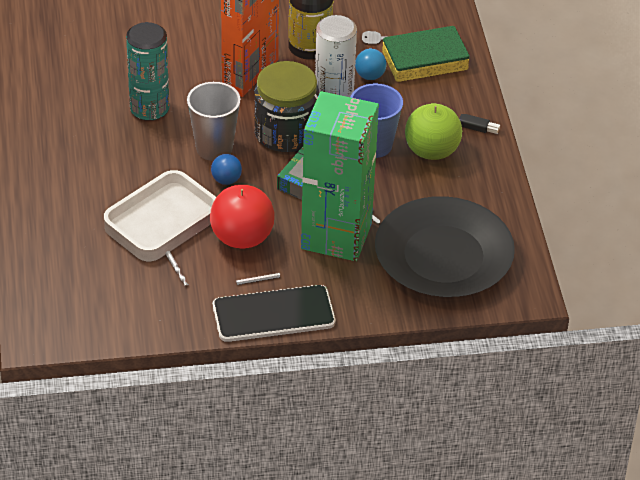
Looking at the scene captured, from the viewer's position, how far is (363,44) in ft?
10.072

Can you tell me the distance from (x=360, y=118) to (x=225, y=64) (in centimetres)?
36.4

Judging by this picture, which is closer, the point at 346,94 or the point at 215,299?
the point at 215,299

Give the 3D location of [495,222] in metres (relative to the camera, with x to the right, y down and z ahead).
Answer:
(0.224, -0.022, 2.808)

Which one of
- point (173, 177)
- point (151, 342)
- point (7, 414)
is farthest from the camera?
point (173, 177)

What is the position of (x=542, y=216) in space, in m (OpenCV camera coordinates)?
(0.414, -0.044, 4.103)

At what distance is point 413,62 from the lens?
118.35 inches

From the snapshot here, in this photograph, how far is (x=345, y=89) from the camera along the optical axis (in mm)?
2939

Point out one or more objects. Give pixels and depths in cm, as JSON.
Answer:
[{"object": "jar", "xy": [284, 105], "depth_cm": 285.1}, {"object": "plug", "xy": [478, 124], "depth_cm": 294.3}]

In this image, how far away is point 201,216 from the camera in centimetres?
279.8

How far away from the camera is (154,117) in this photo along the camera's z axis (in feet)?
9.653

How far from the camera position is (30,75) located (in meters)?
3.008

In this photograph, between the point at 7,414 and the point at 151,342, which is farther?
the point at 151,342

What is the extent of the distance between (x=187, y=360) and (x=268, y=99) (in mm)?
386

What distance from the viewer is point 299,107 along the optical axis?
2.859 metres

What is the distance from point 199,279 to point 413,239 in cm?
27.9

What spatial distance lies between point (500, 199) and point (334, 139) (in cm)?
31.9

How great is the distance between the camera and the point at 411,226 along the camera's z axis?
281.2 centimetres
